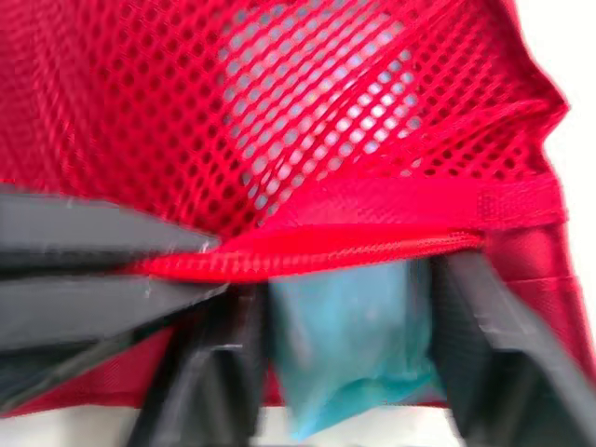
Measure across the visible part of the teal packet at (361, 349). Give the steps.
Physical size ≈ 3.3 cm
Endpoints: (274, 362), (430, 339)
Size in the image = √((430 − 274)² + (362 − 339)²) = 158 px
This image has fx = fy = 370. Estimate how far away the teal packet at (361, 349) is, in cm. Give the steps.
Distance = focal length × physical size / size in the image = 370 × 3.3 / 158 = 7.7 cm
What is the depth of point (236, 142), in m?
0.106
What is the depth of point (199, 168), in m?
0.106
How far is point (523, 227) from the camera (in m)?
0.091
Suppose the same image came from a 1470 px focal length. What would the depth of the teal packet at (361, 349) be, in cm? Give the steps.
Distance = focal length × physical size / size in the image = 1470 × 3.3 / 158 = 30.7 cm
